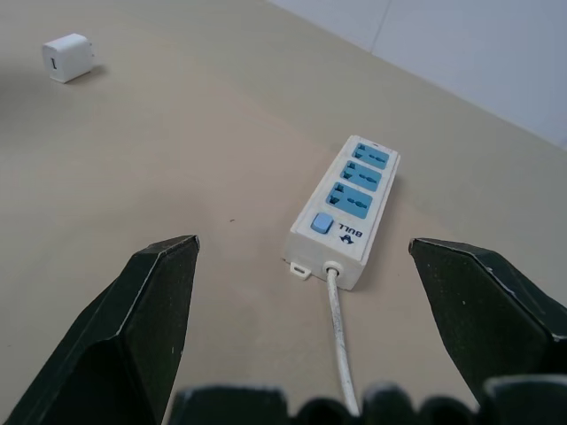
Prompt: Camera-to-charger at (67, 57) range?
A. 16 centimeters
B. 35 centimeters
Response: B

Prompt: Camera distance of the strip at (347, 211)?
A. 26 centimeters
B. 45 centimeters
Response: A

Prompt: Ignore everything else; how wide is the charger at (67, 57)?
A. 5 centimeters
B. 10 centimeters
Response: A

